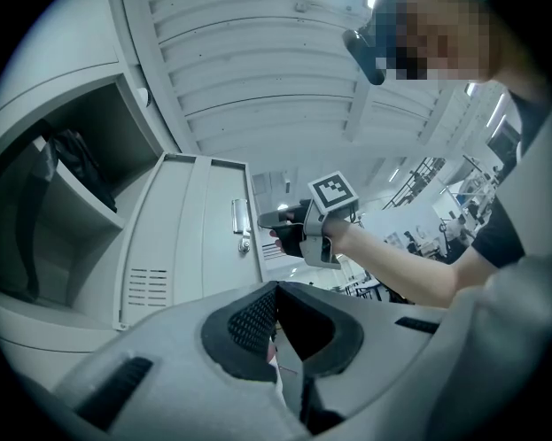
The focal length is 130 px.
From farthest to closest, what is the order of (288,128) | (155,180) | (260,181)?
(260,181), (288,128), (155,180)

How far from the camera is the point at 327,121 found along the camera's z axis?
49.82 inches

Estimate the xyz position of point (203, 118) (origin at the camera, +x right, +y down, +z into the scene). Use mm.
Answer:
(-696, -972, 989)

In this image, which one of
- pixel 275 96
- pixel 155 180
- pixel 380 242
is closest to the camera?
pixel 380 242

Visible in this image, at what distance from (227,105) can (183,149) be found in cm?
57.3

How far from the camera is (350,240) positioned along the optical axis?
199 millimetres

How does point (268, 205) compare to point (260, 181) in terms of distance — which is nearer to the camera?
point (260, 181)

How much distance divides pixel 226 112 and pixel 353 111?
1.380 metres

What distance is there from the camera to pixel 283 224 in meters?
0.238

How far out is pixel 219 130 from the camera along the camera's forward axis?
3.734 feet

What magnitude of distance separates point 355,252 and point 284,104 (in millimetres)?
1469

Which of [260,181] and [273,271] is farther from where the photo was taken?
[273,271]

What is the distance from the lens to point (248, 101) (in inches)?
38.05

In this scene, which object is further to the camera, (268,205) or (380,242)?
(268,205)

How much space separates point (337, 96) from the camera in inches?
39.76

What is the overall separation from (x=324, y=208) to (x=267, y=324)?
166mm

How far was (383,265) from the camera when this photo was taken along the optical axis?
6.80 inches

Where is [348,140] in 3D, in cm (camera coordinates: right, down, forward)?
(92.3, -101.1, 141.4)

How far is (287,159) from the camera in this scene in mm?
1432

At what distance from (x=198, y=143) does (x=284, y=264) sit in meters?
5.444

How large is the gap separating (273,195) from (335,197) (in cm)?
494.1

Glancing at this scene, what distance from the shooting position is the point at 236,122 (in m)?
1.117

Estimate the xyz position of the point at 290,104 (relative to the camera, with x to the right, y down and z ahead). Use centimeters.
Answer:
(14.0, -115.0, 105.8)
